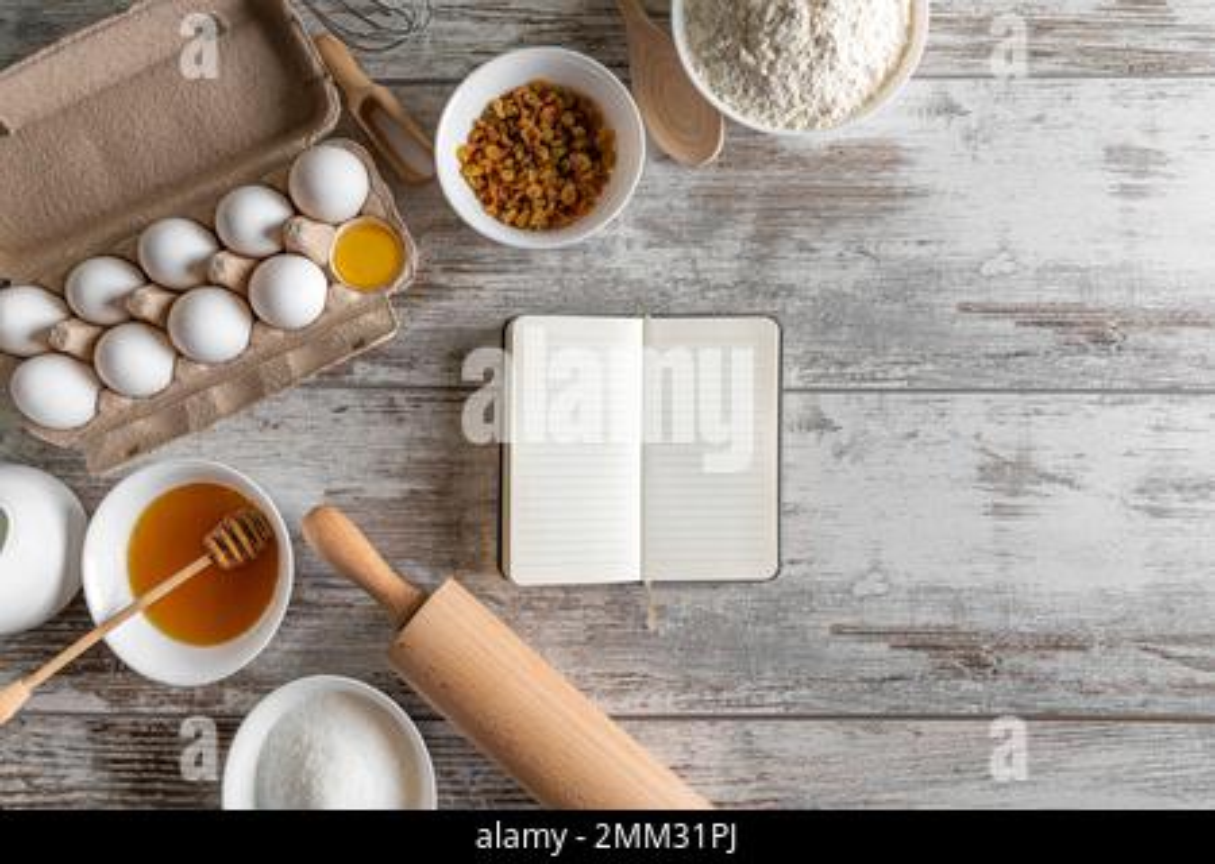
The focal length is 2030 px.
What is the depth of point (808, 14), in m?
1.061
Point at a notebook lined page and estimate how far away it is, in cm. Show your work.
Location: (573, 452)
Endpoints: (571, 581), (576, 319)
Span in the image = sqrt((576 - 571)**2 + (581 - 319)**2) = 262 px
Actual span ~ 14.5 cm
Depth = focal length * actual span / span in the image = 2030 * 14.5 / 262 = 112.3 cm
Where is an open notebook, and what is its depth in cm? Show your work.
Location: (641, 449)
Endpoints: (503, 479), (778, 422)
Span in the image = sqrt((778 - 503)**2 + (479 - 422)**2) = 281 px
Actual span ~ 15.6 cm
Depth = focal length * actual span / span in the image = 2030 * 15.6 / 281 = 112.7 cm
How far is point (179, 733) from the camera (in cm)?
113.6
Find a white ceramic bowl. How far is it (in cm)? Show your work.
Location: (120, 592)
Endpoints: (141, 471), (206, 684)
Span in the image = sqrt((206 - 141)**2 + (684 - 471)**2) = 223 px
Actual span ~ 12.1 cm
Depth = focal length * actual span / span in the image = 2030 * 12.1 / 223 = 110.1 cm
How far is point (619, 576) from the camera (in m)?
1.125
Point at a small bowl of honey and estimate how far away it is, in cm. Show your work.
Location: (171, 544)
Endpoints: (152, 465), (220, 679)
Span in the image = sqrt((220 - 152)**2 + (679 - 465)**2) = 225 px
Actual span ~ 12.2 cm
Depth = focal length * actual span / span in the image = 2030 * 12.2 / 225 = 110.1 cm
